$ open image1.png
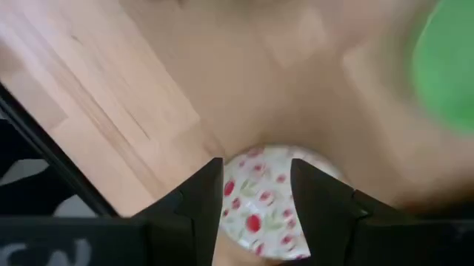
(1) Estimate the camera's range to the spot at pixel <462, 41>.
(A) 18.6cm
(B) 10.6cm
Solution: (A)
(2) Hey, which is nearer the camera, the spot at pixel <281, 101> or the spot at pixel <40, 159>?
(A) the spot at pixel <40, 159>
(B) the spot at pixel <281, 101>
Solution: (B)
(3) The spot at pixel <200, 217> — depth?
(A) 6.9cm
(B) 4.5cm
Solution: (A)
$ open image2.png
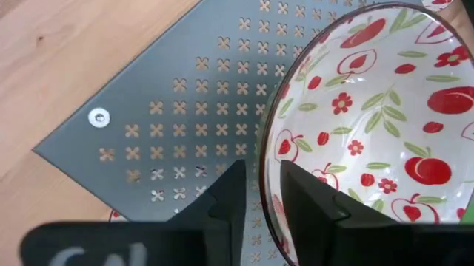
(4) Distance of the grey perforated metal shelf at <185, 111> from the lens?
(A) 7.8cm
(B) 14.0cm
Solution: (B)
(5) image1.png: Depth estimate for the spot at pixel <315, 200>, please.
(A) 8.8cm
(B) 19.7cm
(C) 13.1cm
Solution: (A)
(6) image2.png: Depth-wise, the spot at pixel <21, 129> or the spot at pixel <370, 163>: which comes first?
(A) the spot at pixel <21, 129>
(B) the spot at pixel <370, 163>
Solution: (B)
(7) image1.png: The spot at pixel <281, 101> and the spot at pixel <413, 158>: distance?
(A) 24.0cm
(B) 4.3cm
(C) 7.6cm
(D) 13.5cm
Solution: (D)
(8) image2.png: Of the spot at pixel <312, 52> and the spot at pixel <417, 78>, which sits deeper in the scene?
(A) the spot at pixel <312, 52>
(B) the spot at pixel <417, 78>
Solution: (B)
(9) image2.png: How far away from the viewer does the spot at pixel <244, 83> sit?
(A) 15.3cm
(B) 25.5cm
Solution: (A)
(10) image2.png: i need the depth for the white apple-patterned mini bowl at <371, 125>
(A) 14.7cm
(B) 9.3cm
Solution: (A)
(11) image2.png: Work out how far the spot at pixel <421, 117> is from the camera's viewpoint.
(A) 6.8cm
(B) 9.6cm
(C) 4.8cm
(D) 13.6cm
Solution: (D)
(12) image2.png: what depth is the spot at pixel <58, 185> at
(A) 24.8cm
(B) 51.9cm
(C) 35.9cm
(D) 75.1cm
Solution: (A)
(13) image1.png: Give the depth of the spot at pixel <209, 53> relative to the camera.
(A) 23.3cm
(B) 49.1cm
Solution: (A)
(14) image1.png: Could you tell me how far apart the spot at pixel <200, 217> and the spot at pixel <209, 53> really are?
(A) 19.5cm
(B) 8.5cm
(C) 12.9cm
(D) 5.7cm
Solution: (A)
